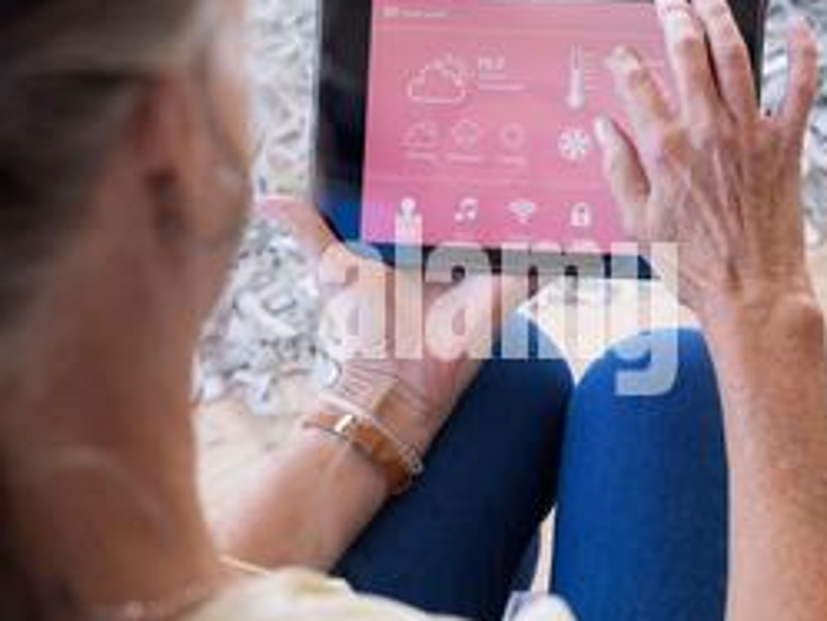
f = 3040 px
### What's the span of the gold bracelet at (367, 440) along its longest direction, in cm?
6.3 cm

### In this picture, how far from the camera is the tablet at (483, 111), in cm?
161.8 cm

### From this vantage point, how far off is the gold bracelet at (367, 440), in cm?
156.7 cm

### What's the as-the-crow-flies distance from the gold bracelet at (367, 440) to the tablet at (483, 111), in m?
0.190 m

